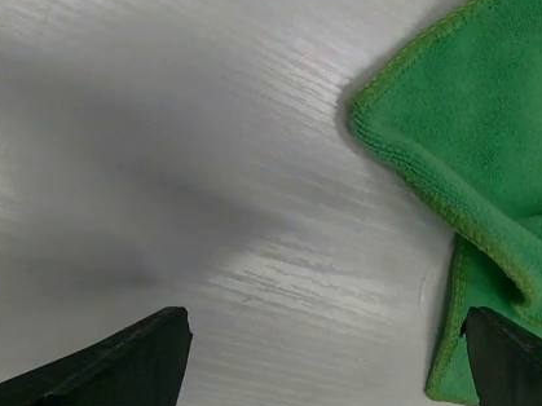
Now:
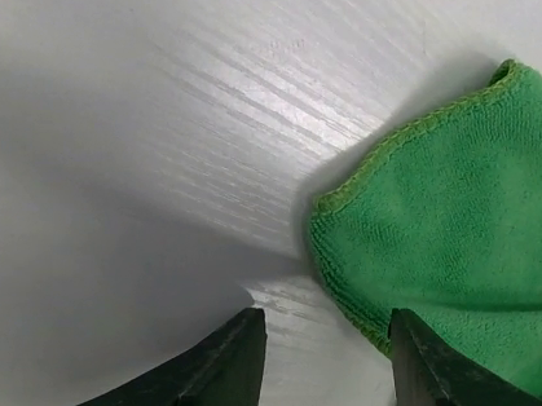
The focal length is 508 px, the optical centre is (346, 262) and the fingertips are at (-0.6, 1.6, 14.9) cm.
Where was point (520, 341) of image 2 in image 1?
out of view
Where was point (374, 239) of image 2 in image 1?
[410, 137]
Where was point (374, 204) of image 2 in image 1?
[406, 103]
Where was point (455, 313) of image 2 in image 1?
[497, 213]
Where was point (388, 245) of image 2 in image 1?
[424, 142]
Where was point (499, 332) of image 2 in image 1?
out of view
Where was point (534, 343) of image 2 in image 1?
out of view
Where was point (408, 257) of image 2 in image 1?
[443, 155]
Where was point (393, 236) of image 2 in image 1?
[427, 134]
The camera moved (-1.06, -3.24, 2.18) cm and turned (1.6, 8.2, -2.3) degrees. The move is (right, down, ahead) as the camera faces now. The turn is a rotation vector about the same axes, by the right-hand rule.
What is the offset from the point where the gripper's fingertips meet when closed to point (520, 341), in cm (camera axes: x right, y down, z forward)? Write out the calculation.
In image 1: out of view, so can't triangulate
Depth ≈ 19.5 cm
Right of the camera = (x − centre x) × depth ÷ focal length = (520 − 346) × 19.5 ÷ 508 = 6.7 cm
Down from the camera = (y − centre y) × depth ÷ focal length = (341 − 262) × 19.5 ÷ 508 = 3.0 cm
From the fingertips = (right, down, depth) − fingertips = (6.7, 3.0, 19.5) − (-0.6, 1.6, 14.9) = (7.3, 1.4, 4.6) cm
Between the fingers? no
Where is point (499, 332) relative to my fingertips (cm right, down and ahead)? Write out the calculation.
In image 1: out of view, so can't triangulate
Depth ≈ 18.9 cm
Right of the camera = (x − centre x) × depth ÷ focal length = (499 − 346) × 18.9 ÷ 508 = 5.7 cm
Down from the camera = (y − centre y) × depth ÷ focal length = (332 − 262) × 18.9 ÷ 508 = 2.6 cm
From the fingertips = (right, down, depth) − fingertips = (5.7, 2.6, 18.9) − (-0.6, 1.6, 14.9) = (6.3, 1.0, 4.0) cm
Between the fingers? no
